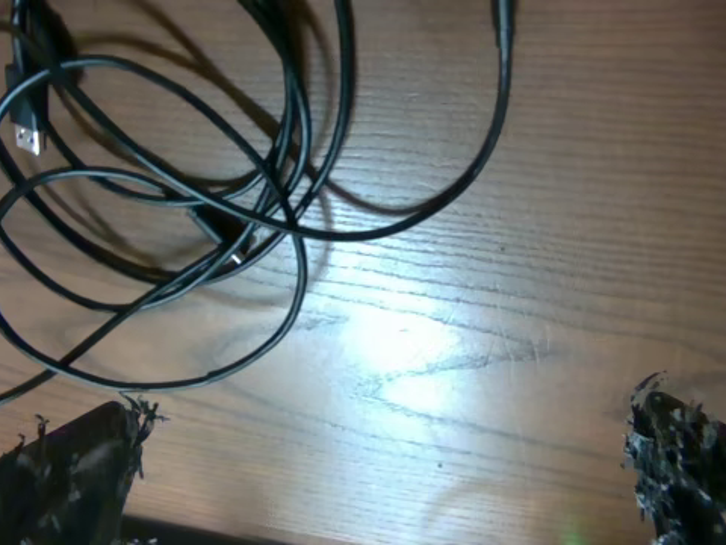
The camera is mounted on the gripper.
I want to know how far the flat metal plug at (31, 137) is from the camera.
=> I'd estimate 9.4 in.
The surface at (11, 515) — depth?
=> 2.5 in, roughly.
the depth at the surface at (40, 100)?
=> Somewhere near 9.0 in.
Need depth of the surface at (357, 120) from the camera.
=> The depth is 8.2 in.
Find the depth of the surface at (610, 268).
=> The camera is 8.6 in from the surface at (610, 268).
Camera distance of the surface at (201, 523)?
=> It's 14.3 in away.
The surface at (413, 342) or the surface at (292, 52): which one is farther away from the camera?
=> I'd go with the surface at (413, 342).
